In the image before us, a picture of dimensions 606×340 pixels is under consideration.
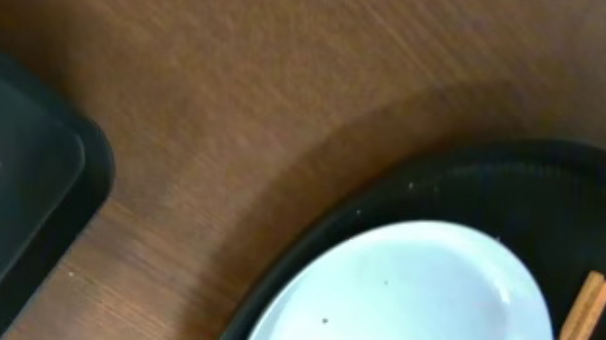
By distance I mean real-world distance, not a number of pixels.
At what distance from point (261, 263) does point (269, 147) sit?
0.06 metres

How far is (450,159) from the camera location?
1.086 ft

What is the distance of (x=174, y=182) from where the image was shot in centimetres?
29.1

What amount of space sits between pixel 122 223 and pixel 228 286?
0.06m

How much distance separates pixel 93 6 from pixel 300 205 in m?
0.13

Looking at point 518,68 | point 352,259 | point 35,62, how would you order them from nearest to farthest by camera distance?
point 35,62, point 352,259, point 518,68

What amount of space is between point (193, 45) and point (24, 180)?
9.7 centimetres

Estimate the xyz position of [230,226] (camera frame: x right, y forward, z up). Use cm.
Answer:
(-3.6, 30.4, -2.8)

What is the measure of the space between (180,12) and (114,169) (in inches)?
2.98

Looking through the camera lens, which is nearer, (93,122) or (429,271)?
(93,122)

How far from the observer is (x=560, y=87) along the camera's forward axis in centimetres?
36.2

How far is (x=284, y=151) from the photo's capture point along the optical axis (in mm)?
309

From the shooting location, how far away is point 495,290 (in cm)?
35.4

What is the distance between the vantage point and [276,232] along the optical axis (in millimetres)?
313

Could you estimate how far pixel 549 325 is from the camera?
355 millimetres

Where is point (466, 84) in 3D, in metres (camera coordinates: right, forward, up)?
(0.083, 0.340, 0.044)

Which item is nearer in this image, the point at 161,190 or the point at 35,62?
the point at 35,62

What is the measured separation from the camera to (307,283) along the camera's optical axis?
314 mm

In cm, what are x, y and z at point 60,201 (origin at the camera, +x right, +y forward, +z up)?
(-10.9, 27.0, -1.4)

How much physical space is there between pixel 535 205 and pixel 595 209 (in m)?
0.04

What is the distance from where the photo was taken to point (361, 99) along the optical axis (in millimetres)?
320

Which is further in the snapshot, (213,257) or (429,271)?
(429,271)

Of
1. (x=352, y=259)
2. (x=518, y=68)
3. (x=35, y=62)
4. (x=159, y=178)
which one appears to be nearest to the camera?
(x=35, y=62)
